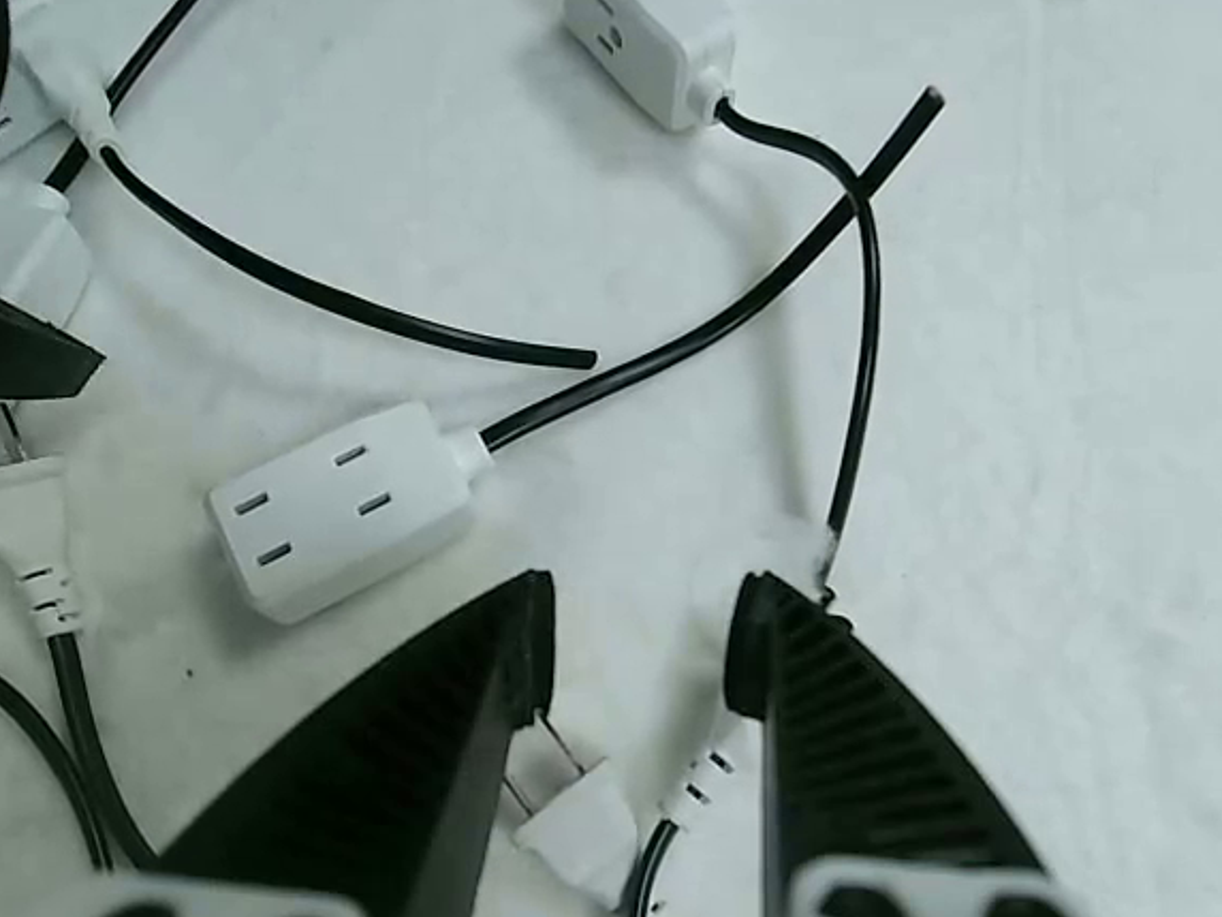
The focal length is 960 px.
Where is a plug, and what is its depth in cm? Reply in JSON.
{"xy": [577, 832], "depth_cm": 17.9}
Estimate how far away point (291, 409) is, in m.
0.221
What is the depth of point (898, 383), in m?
0.220
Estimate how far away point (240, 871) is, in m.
0.079
